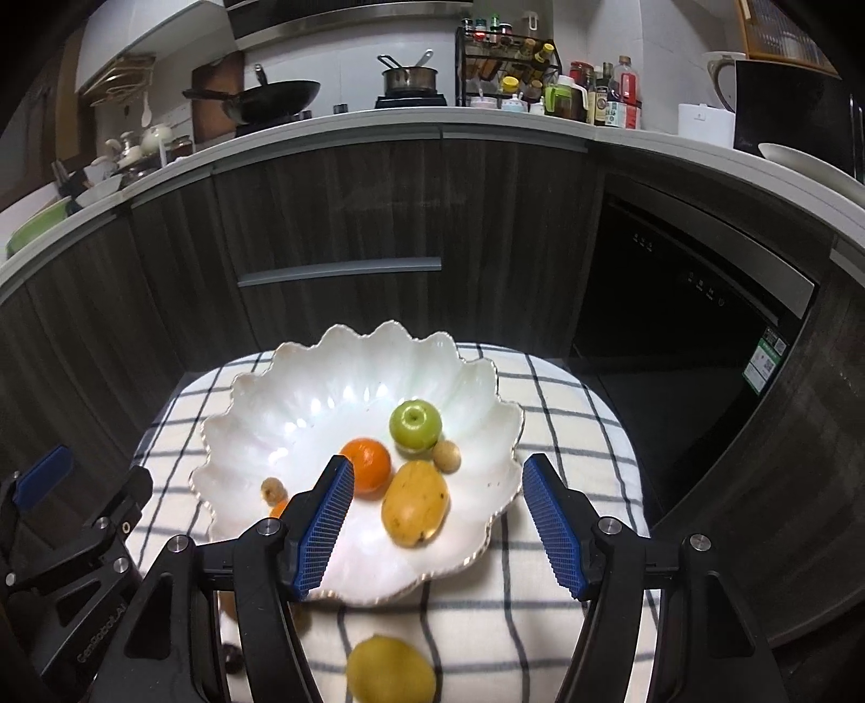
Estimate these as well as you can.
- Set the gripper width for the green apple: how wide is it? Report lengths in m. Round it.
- 0.05 m
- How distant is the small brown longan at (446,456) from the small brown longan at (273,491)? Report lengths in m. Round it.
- 0.16 m
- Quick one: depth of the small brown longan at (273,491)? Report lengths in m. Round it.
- 0.25 m
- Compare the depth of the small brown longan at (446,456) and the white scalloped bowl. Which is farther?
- the white scalloped bowl
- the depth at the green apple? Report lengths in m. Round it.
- 0.28 m
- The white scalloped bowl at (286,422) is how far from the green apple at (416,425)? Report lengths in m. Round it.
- 0.15 m
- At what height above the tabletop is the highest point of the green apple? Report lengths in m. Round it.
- 0.05 m
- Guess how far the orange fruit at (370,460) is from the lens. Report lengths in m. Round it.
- 0.26 m
